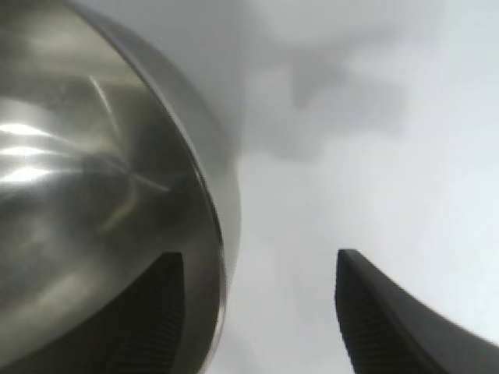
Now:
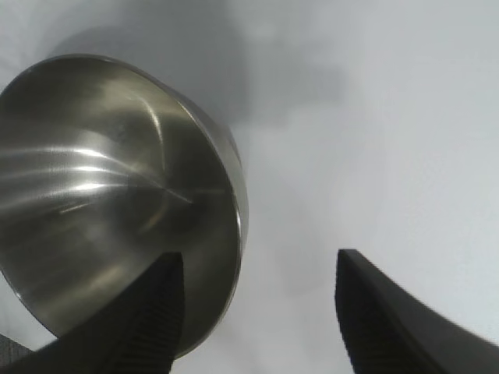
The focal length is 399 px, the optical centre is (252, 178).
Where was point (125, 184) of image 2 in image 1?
[77, 169]
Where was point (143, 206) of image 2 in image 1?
[103, 196]
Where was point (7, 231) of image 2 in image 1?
out of view
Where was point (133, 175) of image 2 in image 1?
[87, 157]
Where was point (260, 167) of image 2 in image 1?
[254, 143]
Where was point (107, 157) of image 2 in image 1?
[47, 134]
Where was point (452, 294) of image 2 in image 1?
out of view
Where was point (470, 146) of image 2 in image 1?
out of view
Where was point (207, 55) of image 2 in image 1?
out of view
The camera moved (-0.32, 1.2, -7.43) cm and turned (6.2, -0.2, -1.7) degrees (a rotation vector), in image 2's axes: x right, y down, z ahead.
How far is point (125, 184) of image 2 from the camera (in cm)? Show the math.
In image 1: (77, 169)
Lens distortion: small
Without the rotation = (77, 169) rotated by (-6.2, 0.2, 1.7) degrees = (78, 207)
Disparity in x = 78 - 125 = -47 px
Pixels from centre = 78 - 252 = -174 px
Depth = (focal length * move right - pixels from centre * move ahead) / disparity = (399 * (-0.32) - (-174) * (-7.43)) / (-47) = (-127.68 - 1292.82) / (-47) = -1420.5 / (-47) = 30.2 cm
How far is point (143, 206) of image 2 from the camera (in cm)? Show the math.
In image 1: (103, 196)
Lens distortion: small
Without the rotation = (103, 196) rotated by (-6.2, 0.2, 1.7) degrees = (102, 235)
Disparity in x = 102 - 143 = -41 px
Pixels from centre = 102 - 252 = -150 px
Depth = (focal length * move right - pixels from centre * move ahead) / disparity = (399 * (-0.32) - (-150) * (-7.43)) / (-41) = (-127.68 - 1114.5) / (-41) = -1242.18 / (-41) = 30.3 cm
